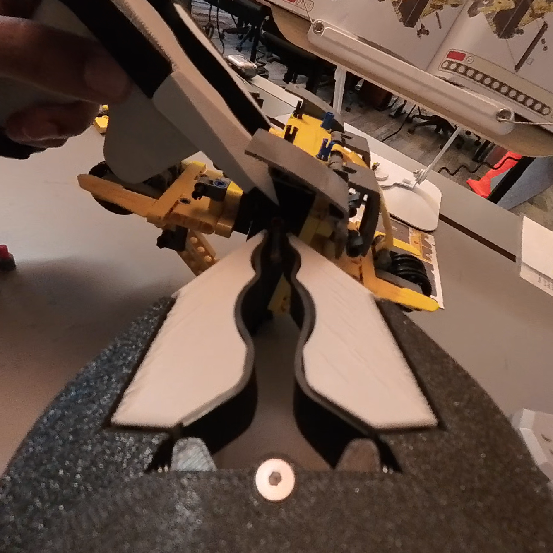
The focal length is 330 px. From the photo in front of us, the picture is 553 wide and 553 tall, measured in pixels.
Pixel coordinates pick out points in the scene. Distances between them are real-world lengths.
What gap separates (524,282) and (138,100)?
0.435 m

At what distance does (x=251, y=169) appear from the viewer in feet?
0.447

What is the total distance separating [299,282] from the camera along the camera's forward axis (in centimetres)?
10.3

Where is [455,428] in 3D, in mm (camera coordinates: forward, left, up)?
(64, -34, -29)

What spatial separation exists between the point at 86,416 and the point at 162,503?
0.026 metres

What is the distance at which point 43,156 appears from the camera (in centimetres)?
28.0

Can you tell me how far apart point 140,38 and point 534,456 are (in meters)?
0.269

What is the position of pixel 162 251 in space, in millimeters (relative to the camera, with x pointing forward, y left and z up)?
(247, 84, 19)

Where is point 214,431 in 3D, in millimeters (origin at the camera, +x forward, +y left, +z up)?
(68, 12, -31)

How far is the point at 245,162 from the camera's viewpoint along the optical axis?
0.441 feet

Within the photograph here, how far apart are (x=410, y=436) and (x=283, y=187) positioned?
0.357ft

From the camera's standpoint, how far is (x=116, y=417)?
6.6 cm

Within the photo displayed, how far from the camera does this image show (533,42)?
0.266 metres

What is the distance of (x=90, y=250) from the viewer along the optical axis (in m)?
0.228

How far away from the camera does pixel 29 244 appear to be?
0.710 feet

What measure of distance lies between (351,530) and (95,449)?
4.5cm

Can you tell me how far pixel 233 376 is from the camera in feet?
0.241
